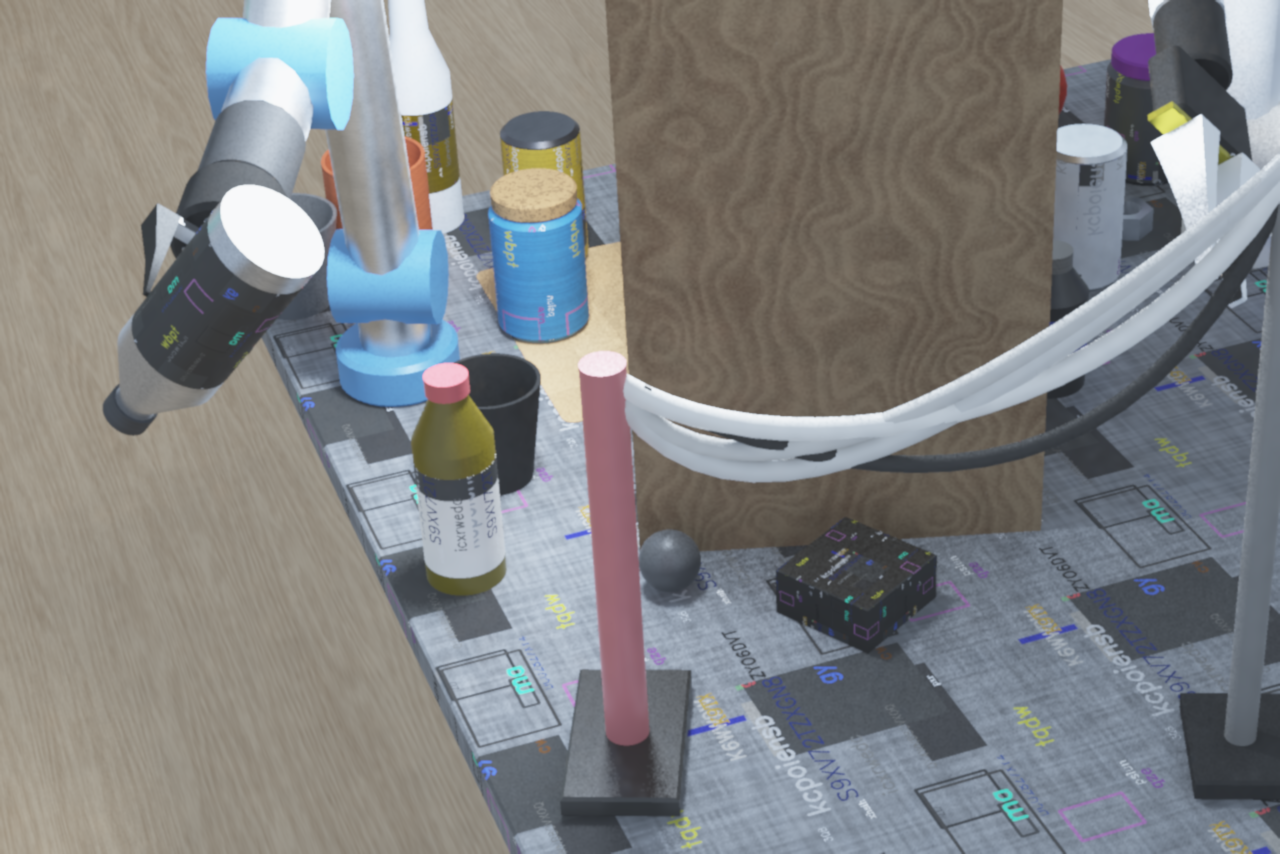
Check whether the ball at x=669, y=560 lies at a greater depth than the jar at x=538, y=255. nope
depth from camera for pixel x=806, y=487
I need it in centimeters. 175
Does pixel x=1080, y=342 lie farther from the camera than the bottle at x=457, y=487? nope
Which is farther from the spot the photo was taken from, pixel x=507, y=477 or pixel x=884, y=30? pixel x=507, y=477
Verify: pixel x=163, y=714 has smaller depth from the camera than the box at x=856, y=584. nope
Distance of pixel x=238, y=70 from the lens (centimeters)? 162
